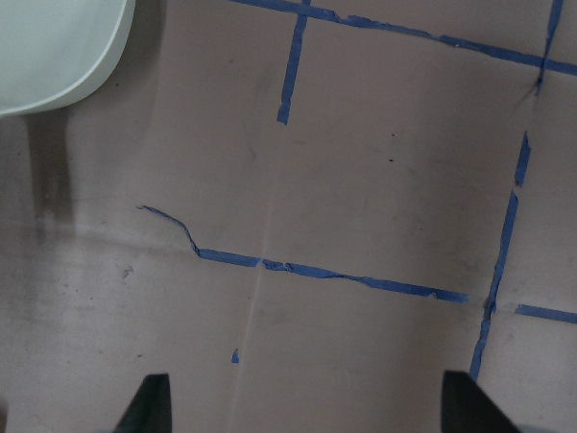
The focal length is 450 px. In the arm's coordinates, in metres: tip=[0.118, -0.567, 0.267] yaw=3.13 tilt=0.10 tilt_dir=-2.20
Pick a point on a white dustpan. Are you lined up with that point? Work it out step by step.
White dustpan: pixel (40, 50)
Going straight down, the gripper lands at: (268, 275)
Offset right in the picture: about -0.201 m
Offset up in the picture: about 0.212 m
Picture right, in the arm's axes = (cos(yaw), sin(yaw)) = (cos(3.13), sin(3.13)) = (-1.000, 0.012)
Picture up, in the arm's axes = (-sin(yaw), cos(yaw)) = (-0.012, -1.000)
Move = offset right * picture right + offset up * picture up = -0.201 * (-1.000, 0.012) + 0.212 * (-0.012, -1.000) = (0.198, -0.214) m
New position = tip + move = (0.118, -0.567) + (0.198, -0.214) = (0.316, -0.781) m
Distance to move = sqrt(0.198^2 + (-0.214)^2) = 0.292 m
Lined up (within 0.02 m)? 0.292 >= 0.02, so no
